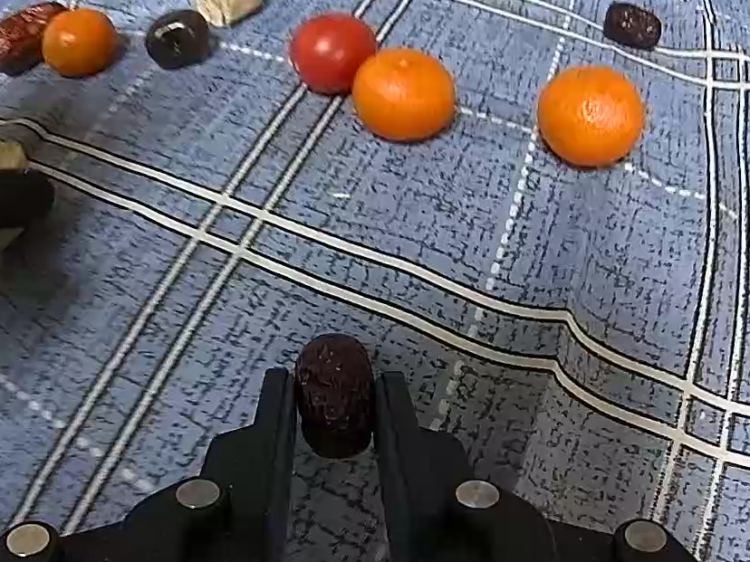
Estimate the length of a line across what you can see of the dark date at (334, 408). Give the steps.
True span: about 2.8 cm
Edge pixels: (332, 334), (337, 459)
Span in pixels = sqrt((337 - 332)^2 + (459 - 334)^2) = 125 px
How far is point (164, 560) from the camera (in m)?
0.06
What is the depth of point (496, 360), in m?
0.14
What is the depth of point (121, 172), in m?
0.19
